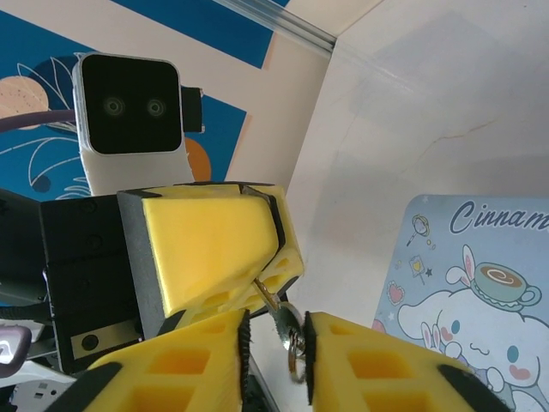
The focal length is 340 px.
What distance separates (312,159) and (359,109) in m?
0.15

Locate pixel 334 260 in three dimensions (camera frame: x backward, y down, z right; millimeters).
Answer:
(-489, 79, 90)

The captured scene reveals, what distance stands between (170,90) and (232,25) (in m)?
0.72

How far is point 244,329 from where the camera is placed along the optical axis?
81 mm

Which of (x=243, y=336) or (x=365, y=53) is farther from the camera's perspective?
(x=365, y=53)

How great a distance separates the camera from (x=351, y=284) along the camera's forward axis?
436 millimetres

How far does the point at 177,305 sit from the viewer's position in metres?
0.09

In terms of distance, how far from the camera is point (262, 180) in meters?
0.82

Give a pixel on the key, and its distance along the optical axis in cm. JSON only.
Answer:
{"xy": [282, 322], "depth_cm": 9.5}

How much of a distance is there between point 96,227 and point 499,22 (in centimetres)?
41.4

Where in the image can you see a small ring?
(294,357)

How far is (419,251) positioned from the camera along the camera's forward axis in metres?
0.25

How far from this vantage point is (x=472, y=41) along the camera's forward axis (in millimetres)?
368

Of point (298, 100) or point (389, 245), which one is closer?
point (389, 245)

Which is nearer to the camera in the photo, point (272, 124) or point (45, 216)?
point (45, 216)

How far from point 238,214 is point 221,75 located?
2.494 feet

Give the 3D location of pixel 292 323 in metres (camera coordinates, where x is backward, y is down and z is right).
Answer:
(-0.092, 0.032, 0.006)

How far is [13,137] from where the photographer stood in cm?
65.7

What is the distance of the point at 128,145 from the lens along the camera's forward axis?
0.501ft
